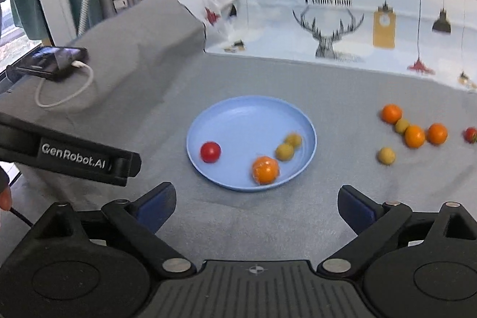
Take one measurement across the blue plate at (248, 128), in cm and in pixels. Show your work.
True size ≈ 19.8 cm
Opposite edges: (186, 143), (316, 143)
Size in pixels = 316 - 186 = 130 px
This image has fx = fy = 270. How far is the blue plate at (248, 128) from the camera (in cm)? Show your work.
Depth = focal length * true size / size in pixels = 270 * 19.8 / 130 = 41.1 cm
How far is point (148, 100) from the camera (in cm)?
48.2
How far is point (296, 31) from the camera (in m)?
0.715
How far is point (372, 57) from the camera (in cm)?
62.4
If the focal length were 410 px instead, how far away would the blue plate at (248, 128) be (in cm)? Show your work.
Depth = focal length * true size / size in pixels = 410 * 19.8 / 130 = 62.4 cm
